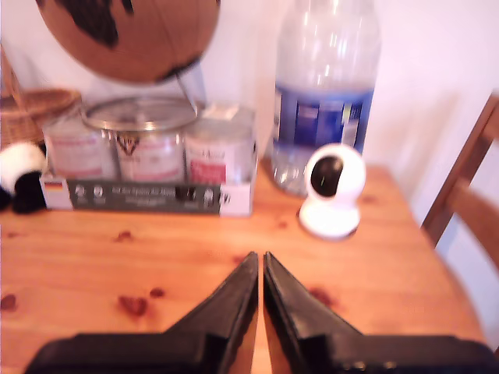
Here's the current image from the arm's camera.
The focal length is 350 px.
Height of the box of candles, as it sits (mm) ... 128
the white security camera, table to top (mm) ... 115
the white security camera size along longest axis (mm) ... 128
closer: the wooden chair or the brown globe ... brown globe
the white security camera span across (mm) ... 70
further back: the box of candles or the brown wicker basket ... brown wicker basket
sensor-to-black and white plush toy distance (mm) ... 532
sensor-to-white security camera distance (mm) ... 453
